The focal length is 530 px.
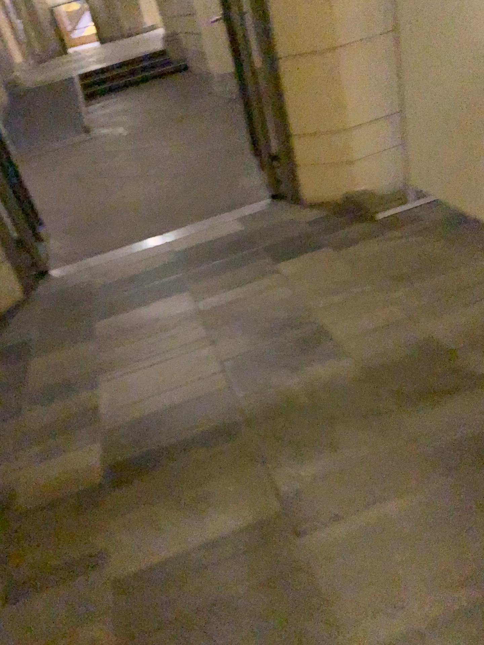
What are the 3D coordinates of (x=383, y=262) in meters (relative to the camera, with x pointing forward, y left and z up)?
(2.50, -0.67, 0.25)

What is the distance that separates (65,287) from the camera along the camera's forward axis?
312cm

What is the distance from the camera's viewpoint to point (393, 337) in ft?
6.57

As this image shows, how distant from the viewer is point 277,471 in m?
1.60

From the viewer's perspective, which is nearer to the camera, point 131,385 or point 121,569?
point 121,569

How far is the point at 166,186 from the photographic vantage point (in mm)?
4324

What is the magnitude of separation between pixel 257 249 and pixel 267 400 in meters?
1.25

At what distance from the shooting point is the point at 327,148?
10.0ft

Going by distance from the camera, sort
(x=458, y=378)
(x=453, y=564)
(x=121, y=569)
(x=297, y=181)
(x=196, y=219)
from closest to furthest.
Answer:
(x=453, y=564)
(x=121, y=569)
(x=458, y=378)
(x=297, y=181)
(x=196, y=219)

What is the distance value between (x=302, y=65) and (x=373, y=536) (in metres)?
2.42

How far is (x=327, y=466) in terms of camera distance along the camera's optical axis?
5.17 feet

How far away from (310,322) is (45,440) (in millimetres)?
1126

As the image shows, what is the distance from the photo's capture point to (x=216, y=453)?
5.65 feet

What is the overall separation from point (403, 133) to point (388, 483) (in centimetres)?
185

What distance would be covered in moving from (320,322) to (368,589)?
1132 millimetres

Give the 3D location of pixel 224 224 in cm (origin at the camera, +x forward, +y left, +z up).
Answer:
(337, 10, 58)

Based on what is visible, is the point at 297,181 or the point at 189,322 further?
the point at 297,181

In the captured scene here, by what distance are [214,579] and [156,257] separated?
7.05 feet

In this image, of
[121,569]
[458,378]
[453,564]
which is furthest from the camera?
[458,378]

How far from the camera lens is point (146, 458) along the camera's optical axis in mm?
1774

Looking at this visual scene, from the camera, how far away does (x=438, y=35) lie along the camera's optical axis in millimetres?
2145

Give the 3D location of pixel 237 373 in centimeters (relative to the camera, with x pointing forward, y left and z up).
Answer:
(205, 1, -22)

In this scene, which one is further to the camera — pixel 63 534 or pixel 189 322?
pixel 189 322
